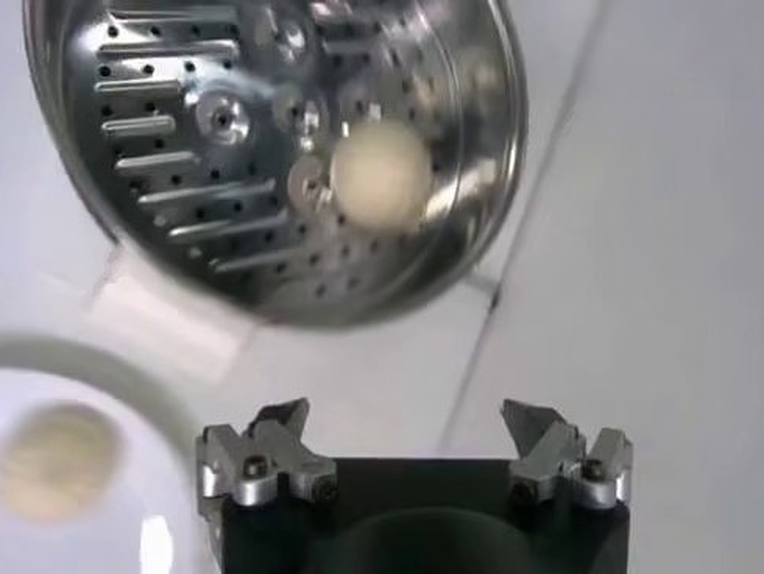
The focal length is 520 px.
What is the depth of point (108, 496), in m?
0.424
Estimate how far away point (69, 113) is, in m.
0.290
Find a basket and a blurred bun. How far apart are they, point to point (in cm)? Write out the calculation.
Basket: pixel (192, 142), depth ≈ 32.8 cm
Blurred bun: pixel (58, 457), depth ≈ 40.5 cm
Offset in the image plane ≈ 26.3 cm
Depth offset = 40.5 − 32.8 = 7.7 cm
Total distance = √(offset in the image plane² + depth offset²) = √(26.3² + 7.7²) = 27.4 cm
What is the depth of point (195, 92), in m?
0.328
